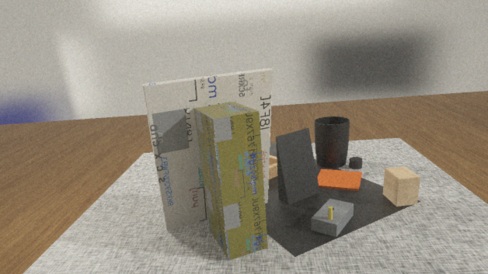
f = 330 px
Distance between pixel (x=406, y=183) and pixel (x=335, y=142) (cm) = 16.6
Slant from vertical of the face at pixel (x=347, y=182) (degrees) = 90
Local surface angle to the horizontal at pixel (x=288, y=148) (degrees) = 77
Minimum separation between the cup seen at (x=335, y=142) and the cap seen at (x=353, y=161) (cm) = 0.7
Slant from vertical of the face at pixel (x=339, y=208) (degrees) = 90
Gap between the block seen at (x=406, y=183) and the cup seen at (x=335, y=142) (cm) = 12.1
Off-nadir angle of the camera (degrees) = 74
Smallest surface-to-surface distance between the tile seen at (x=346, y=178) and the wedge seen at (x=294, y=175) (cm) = 0.7
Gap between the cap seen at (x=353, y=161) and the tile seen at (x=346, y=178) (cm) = 2.0
